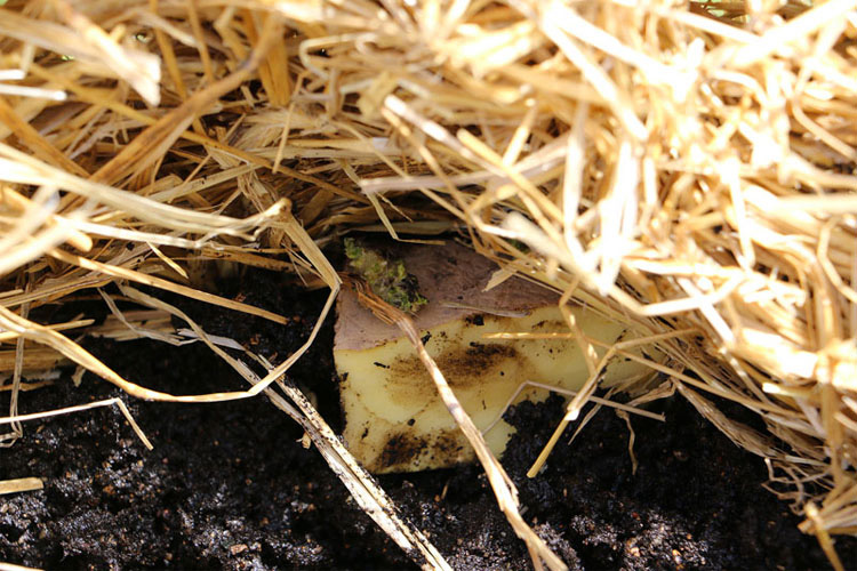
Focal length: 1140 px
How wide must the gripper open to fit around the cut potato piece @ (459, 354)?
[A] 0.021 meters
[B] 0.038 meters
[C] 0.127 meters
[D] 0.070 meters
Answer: [B] 0.038 meters
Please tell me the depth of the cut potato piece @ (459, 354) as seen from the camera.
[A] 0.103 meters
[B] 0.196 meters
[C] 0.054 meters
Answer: [B] 0.196 meters
